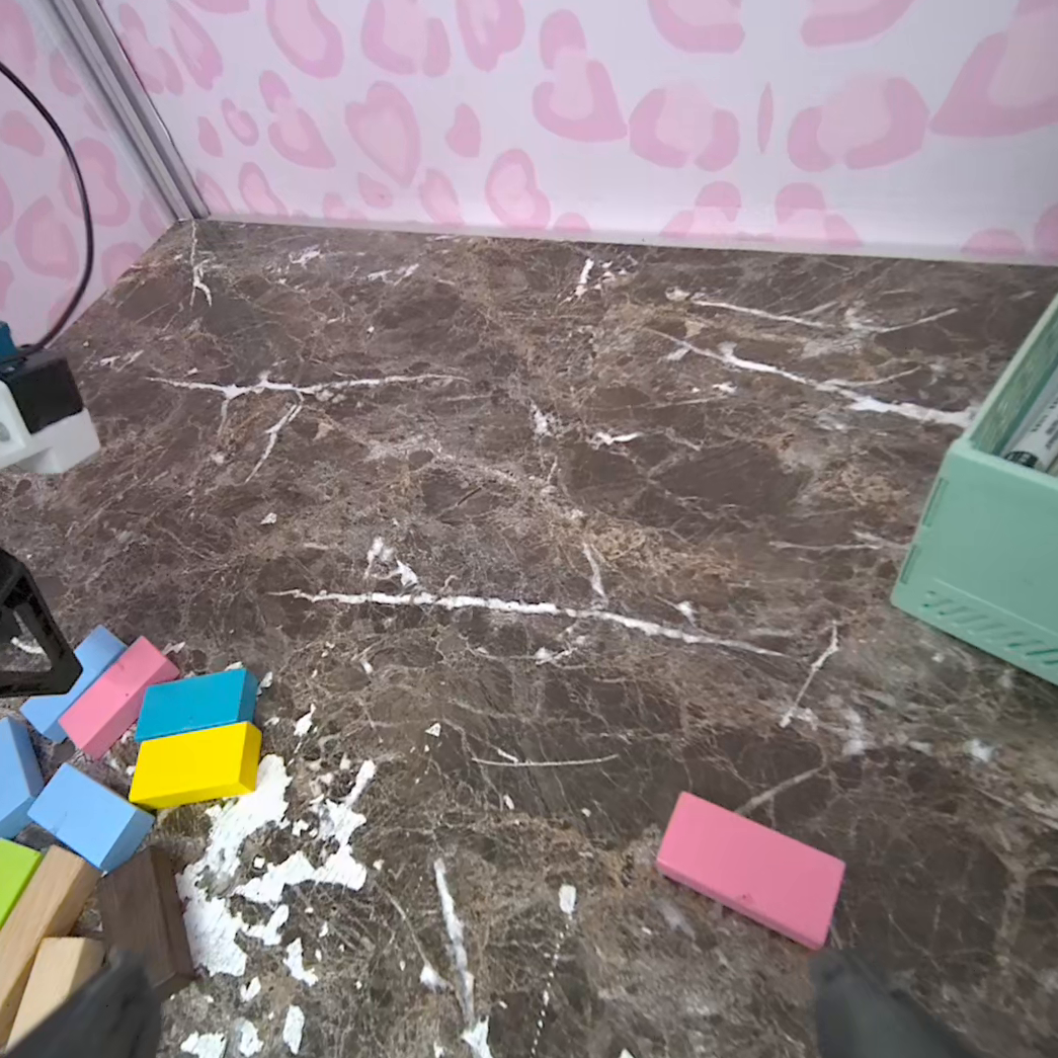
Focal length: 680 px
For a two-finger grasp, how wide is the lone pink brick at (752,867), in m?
The span of the lone pink brick at (752,867) from edge to edge is 0.030 m.
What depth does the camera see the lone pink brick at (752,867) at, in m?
The lone pink brick at (752,867) appears at a camera distance of 0.250 m.
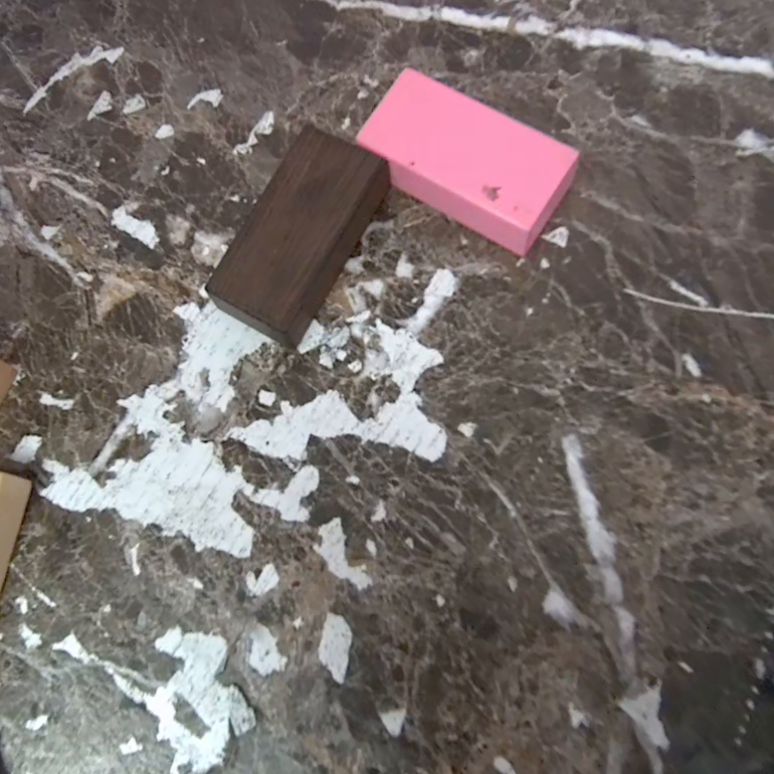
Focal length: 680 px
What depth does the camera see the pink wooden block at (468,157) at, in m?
The pink wooden block at (468,157) appears at a camera distance of 0.198 m.
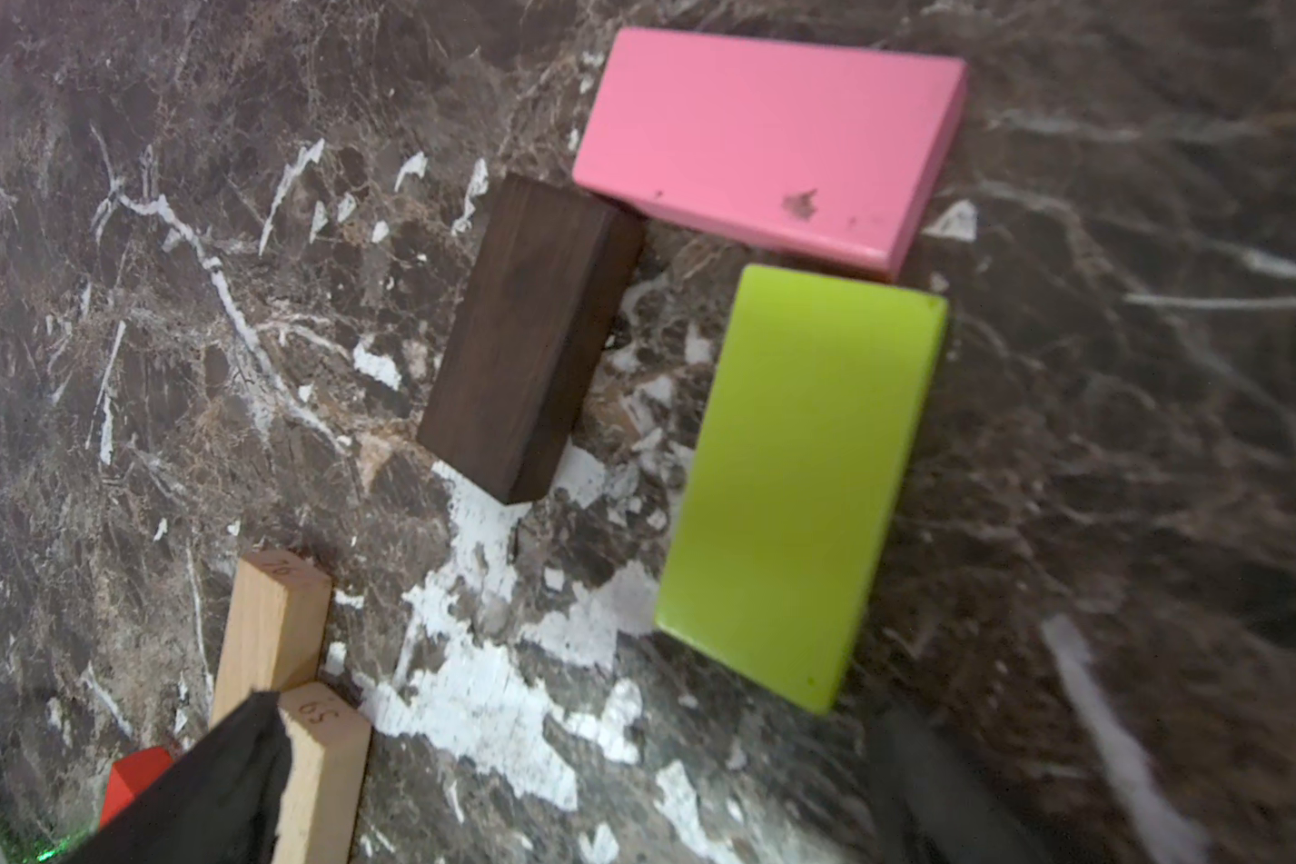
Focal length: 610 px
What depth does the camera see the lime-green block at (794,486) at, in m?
The lime-green block at (794,486) appears at a camera distance of 0.095 m.
